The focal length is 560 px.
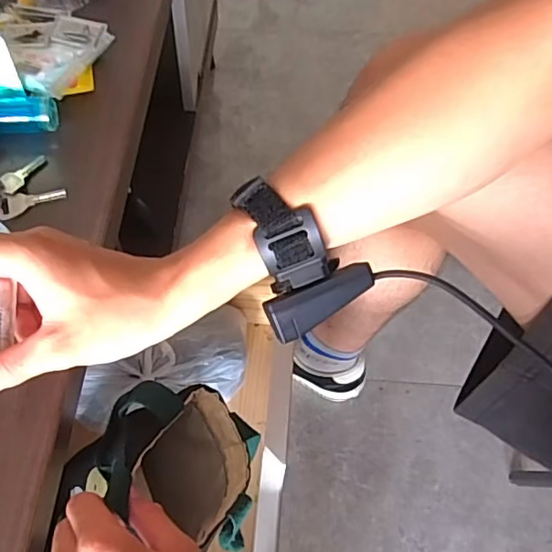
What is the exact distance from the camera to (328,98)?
1.194 metres

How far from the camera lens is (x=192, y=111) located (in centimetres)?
96.0

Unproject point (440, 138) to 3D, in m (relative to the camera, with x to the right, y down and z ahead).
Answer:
(0.084, -0.069, 0.318)

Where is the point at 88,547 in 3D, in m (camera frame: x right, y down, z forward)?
(-0.098, 0.141, 0.262)

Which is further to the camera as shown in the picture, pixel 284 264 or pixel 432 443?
pixel 432 443

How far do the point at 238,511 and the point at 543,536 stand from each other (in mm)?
574

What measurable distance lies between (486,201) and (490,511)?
0.565 metres

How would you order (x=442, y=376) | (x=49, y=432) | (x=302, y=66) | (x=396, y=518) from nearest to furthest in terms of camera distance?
(x=49, y=432), (x=396, y=518), (x=442, y=376), (x=302, y=66)

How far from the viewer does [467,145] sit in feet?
1.058

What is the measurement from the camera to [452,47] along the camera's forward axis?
316 mm

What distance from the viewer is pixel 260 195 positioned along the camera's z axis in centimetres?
32.6

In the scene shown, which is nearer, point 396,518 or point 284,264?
point 284,264

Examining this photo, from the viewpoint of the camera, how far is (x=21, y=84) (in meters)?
0.512

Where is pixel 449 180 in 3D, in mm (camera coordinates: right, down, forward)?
(94, -50, 332)

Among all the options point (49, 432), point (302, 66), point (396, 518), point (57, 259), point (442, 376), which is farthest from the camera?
point (302, 66)

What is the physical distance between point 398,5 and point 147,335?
1.233 metres

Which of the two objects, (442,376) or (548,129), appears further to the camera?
(442,376)

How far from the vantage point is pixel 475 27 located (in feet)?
1.032

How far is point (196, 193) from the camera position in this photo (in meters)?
1.058

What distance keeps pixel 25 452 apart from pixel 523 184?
1.217 ft

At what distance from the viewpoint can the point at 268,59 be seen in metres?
1.238

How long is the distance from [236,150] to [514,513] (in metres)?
0.766

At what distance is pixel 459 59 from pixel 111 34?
1.255 feet
